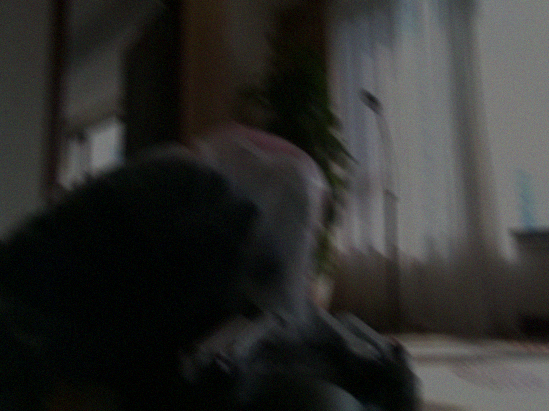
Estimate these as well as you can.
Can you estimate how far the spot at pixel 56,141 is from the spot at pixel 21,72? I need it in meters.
Approx. 0.27 m.
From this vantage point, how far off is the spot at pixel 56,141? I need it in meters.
Approx. 1.52 m.
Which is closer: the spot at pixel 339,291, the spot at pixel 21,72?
The spot at pixel 21,72.
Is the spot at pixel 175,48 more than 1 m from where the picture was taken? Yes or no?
Yes.
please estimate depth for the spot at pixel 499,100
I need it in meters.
Approx. 2.38 m.
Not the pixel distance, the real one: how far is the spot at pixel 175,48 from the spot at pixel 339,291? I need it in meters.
Approx. 2.06 m.
